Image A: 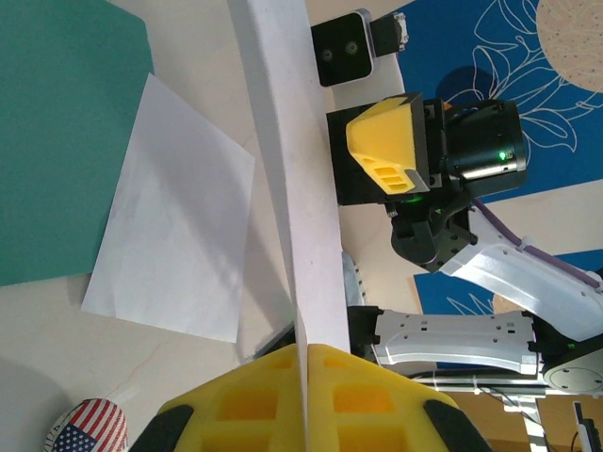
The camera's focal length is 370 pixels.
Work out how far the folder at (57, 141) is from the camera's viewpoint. 34.5 cm
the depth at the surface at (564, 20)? 61.9 cm
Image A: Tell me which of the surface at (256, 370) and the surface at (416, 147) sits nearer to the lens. the surface at (256, 370)
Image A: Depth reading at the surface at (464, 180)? 31.0 cm
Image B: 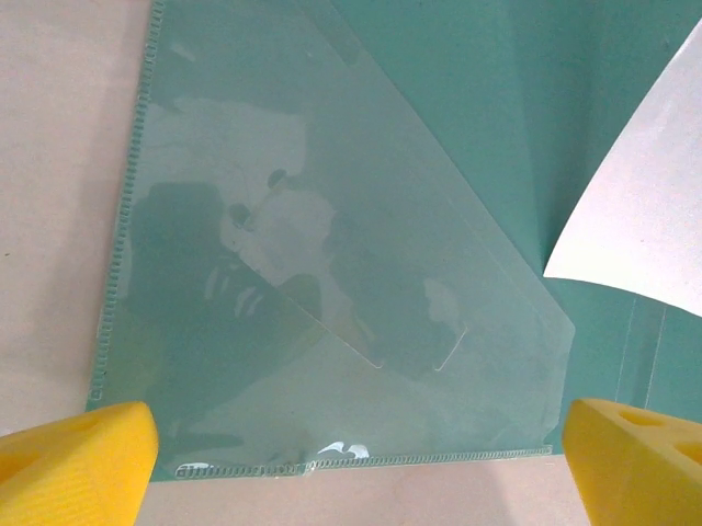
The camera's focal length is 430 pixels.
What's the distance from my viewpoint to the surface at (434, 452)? 17.7 cm
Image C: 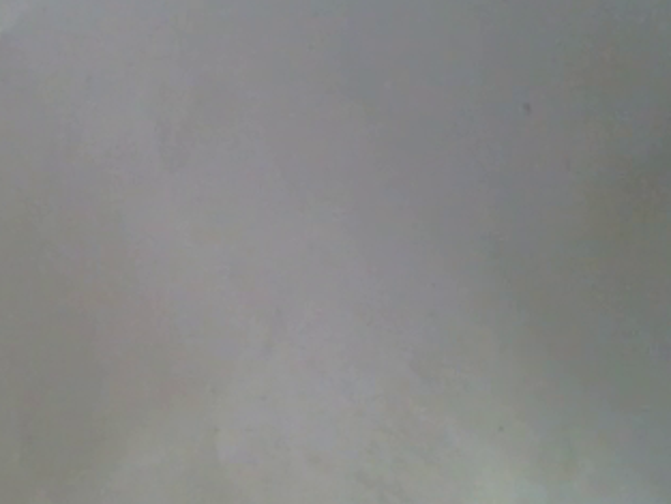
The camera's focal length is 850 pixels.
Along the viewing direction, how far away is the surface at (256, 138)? 13.4 cm
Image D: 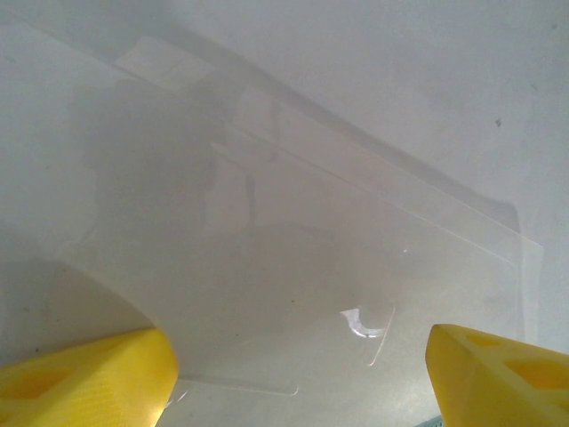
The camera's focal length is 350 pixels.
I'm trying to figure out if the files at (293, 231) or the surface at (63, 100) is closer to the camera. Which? the surface at (63, 100)
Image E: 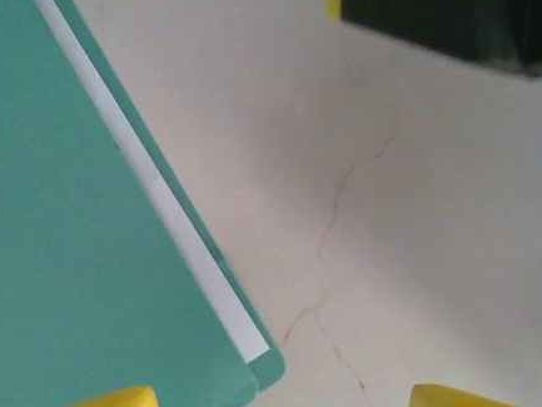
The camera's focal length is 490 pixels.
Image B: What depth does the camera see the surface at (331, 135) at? 14.2 cm
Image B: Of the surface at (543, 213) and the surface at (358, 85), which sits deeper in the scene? the surface at (543, 213)
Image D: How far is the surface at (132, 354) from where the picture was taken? 7.9 cm
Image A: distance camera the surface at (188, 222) 46.7 cm
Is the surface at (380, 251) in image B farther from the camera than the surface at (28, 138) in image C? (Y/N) Y
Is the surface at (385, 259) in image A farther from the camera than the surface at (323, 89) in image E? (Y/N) Y
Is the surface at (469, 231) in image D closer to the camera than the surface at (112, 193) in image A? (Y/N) Y
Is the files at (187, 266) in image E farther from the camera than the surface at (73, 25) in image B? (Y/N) Y
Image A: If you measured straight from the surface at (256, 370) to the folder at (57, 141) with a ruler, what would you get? 36.5 cm
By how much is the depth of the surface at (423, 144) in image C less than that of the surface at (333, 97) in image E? 3.3 cm
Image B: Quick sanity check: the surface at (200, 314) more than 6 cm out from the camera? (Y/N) Y
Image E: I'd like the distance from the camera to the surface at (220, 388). 17.1 cm
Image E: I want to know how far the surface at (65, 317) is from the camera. 16.8 cm
